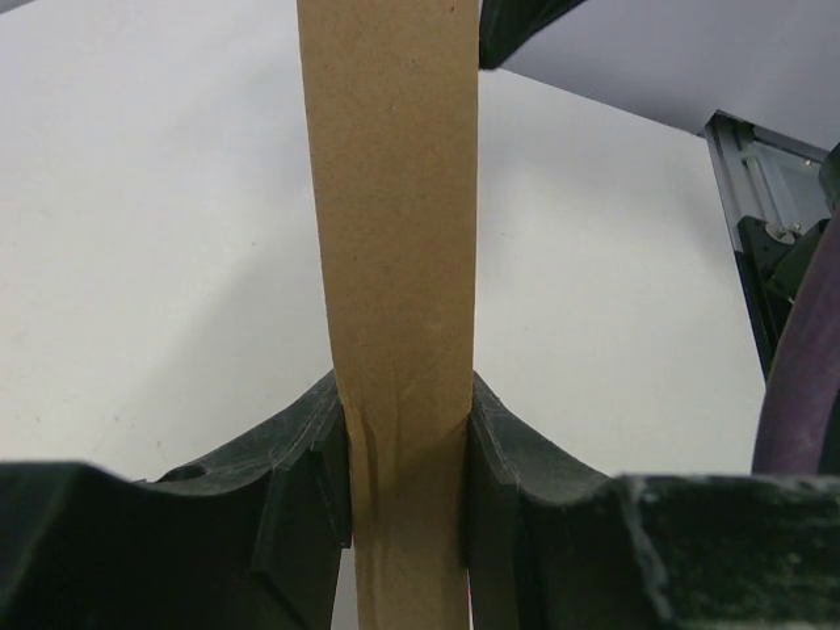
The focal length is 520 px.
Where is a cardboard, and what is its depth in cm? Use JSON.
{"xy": [389, 66], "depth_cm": 8.6}
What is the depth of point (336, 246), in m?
0.096
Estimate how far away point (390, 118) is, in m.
0.088
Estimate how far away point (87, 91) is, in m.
0.410
